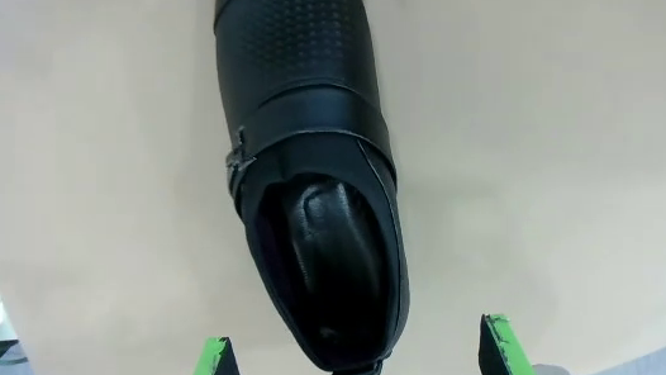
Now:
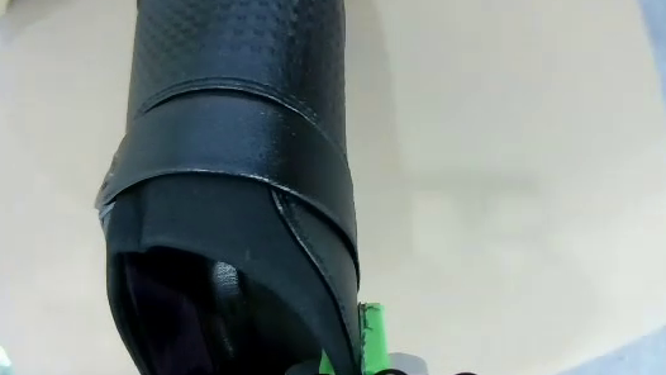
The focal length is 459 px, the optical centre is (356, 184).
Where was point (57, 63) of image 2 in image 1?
[131, 9]
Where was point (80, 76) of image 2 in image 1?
[157, 26]
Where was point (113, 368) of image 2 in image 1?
[139, 340]
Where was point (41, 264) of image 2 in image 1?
[73, 222]
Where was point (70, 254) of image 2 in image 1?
[111, 214]
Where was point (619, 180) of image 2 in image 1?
[664, 201]
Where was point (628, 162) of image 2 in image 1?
out of view
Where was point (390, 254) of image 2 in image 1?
[459, 246]
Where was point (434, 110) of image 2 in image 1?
[521, 115]
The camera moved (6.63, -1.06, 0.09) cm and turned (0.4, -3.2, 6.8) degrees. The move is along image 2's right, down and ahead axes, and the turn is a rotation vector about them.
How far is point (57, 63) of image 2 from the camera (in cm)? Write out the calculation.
Match in image 1: (131, 9)
Lens distortion: too large to triangulate
Estimated depth ≈ 27.0 cm
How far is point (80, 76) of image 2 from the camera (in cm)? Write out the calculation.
Match in image 1: (157, 26)
Lens distortion: too large to triangulate
Estimated depth ≈ 27.1 cm
